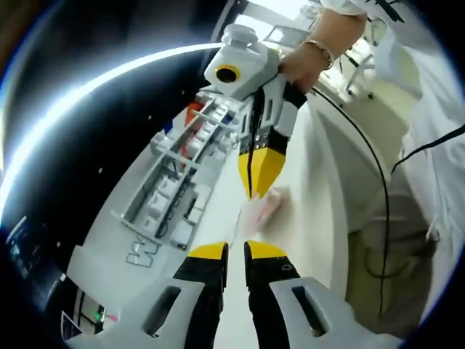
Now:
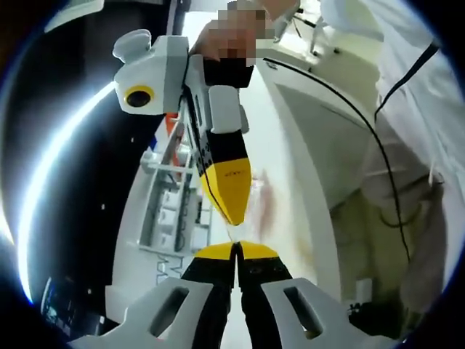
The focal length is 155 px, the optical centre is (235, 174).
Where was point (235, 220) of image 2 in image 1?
moved
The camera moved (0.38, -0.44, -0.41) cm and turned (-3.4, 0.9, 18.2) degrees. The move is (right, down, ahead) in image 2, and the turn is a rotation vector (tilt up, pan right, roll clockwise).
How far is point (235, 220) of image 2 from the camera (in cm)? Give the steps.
Same point in image 1: it moved, so can't triangulate
Depth by eye ≈ 11.8 cm
